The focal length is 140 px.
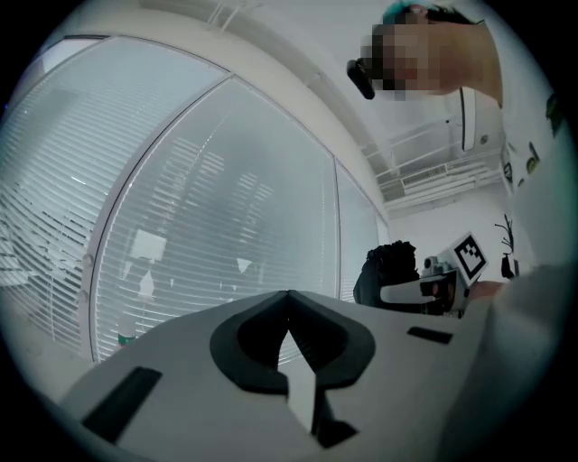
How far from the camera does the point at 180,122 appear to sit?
384 millimetres

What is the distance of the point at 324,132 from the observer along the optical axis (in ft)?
4.149

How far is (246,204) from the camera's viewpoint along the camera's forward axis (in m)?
0.533

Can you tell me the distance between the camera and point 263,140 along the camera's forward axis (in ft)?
2.200

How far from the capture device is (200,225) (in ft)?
1.324

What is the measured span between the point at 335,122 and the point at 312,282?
223.8 centimetres

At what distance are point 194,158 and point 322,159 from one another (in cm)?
98.8

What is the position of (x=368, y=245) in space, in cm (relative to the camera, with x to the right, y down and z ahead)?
(88.6, 18.6, 137.8)

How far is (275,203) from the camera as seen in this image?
0.638m

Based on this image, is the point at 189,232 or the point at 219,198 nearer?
the point at 189,232

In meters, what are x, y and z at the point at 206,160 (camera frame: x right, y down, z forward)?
(-0.322, -0.270, 0.449)

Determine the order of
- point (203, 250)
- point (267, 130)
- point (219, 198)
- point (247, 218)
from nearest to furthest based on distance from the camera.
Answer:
point (203, 250) → point (219, 198) → point (247, 218) → point (267, 130)

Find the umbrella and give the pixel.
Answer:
[390, 266]

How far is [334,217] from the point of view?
0.978 metres

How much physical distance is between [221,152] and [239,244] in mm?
393

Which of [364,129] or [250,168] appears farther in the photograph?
[364,129]

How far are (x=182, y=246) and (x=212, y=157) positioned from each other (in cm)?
36.3

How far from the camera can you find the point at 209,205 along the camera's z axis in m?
0.433
